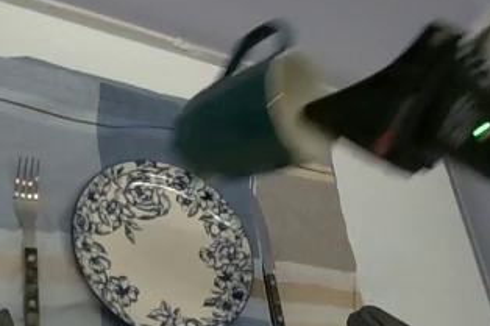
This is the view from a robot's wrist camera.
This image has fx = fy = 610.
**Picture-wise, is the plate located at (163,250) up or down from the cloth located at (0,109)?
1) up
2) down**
2)

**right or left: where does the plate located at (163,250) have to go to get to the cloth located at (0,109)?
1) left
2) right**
1)

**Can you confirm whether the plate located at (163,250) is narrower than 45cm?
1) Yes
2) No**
1)

